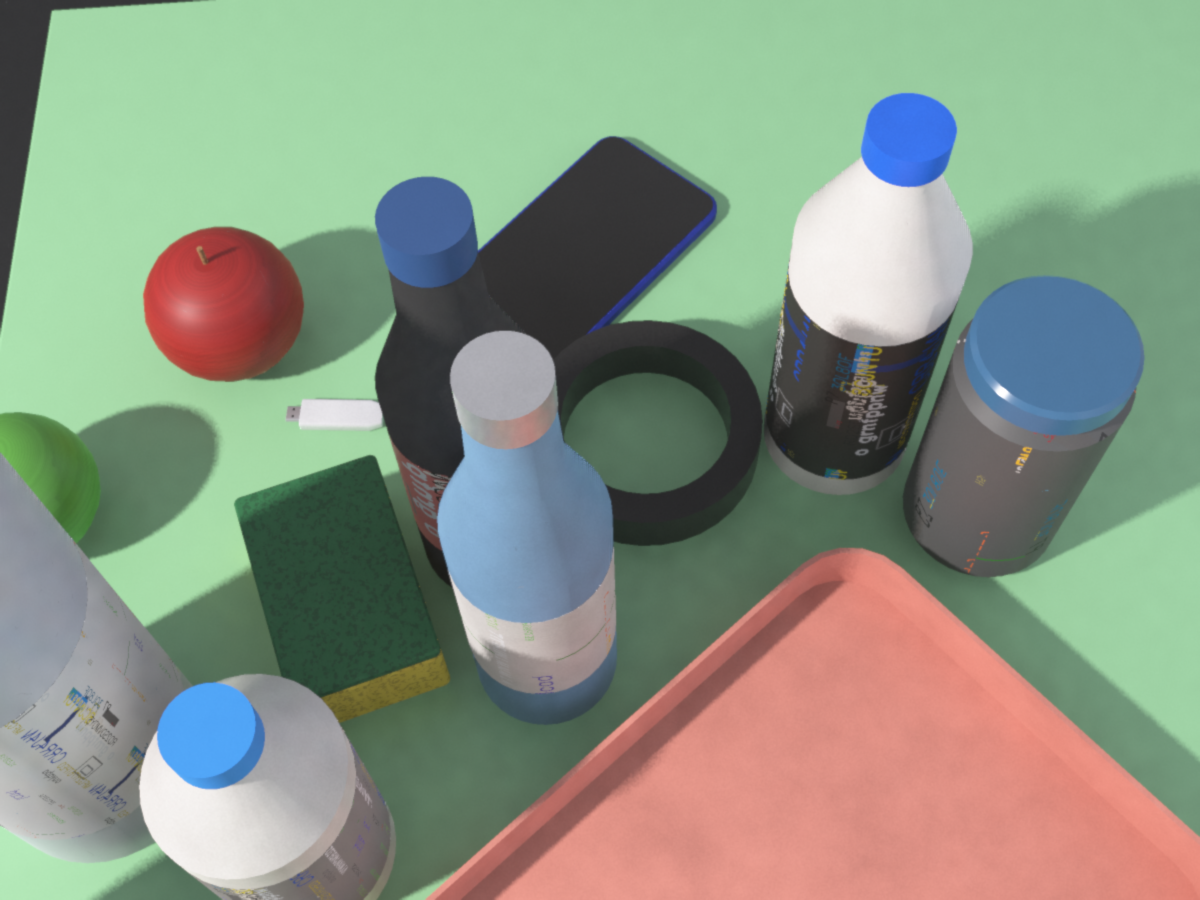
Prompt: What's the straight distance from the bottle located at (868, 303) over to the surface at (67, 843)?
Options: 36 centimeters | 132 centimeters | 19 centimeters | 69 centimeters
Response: 36 centimeters

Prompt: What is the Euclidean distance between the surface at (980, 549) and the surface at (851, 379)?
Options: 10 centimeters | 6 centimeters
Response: 10 centimeters

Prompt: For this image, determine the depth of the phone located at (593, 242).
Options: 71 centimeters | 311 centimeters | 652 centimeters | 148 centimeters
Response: 71 centimeters

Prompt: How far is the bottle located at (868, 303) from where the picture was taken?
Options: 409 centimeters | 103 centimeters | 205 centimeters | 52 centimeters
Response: 52 centimeters

